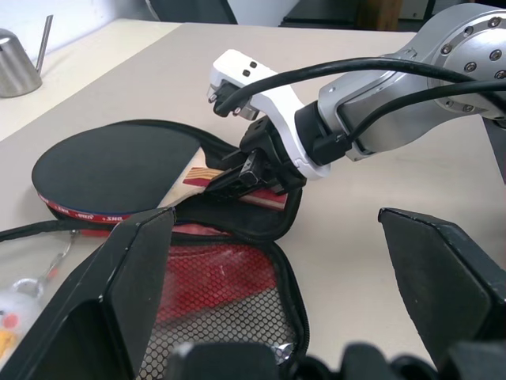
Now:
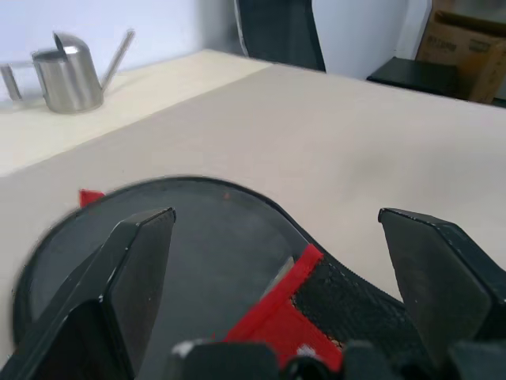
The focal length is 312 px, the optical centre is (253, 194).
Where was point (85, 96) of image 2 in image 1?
[26, 79]
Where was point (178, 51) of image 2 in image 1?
[94, 26]
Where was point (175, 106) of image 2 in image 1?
[105, 75]
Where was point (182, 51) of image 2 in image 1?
[98, 25]
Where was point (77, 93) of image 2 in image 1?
[17, 77]
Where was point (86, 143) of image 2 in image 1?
[42, 115]
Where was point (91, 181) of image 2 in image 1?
[58, 138]
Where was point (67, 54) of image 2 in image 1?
[0, 45]
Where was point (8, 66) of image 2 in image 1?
out of view
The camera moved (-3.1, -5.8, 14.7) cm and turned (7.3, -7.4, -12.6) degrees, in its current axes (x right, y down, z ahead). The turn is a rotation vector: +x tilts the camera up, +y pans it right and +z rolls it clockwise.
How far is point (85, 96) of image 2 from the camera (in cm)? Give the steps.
Same point in image 1: (26, 79)
Lens distortion: too large to triangulate
Depth ≈ 44.5 cm
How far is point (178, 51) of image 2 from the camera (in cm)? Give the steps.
Same point in image 1: (94, 26)
Lens distortion: too large to triangulate
Depth ≈ 73.1 cm
